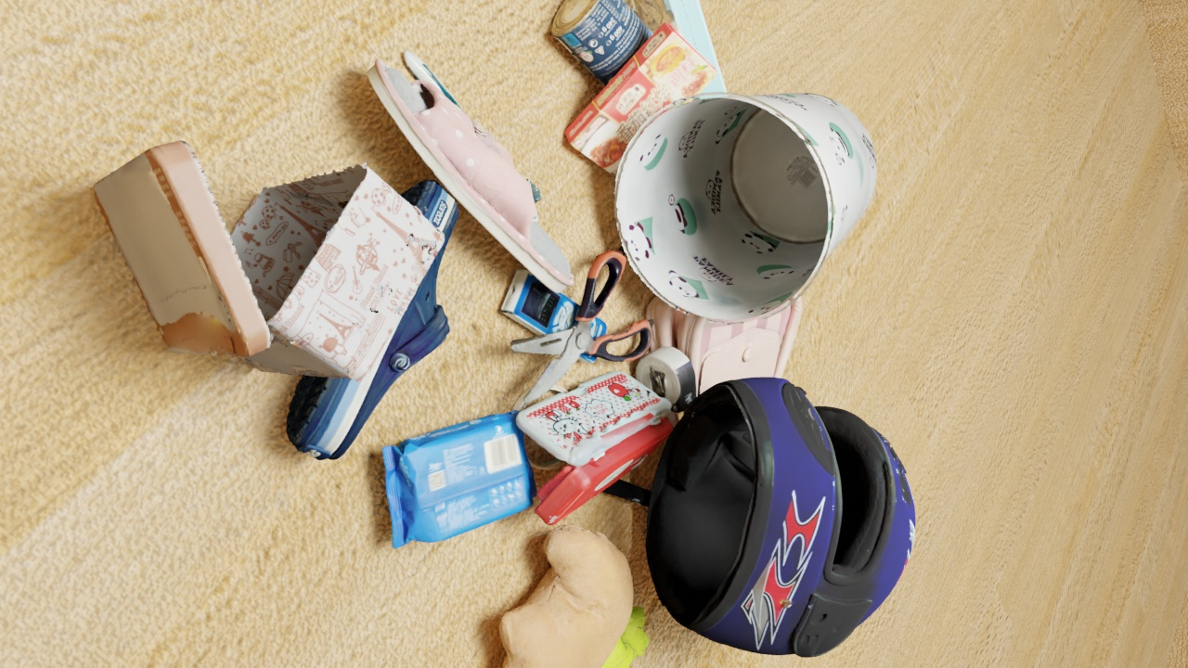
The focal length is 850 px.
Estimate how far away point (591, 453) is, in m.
0.807
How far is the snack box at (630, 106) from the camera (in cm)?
87.8
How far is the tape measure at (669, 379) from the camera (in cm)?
93.8
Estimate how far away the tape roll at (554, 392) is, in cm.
86.5
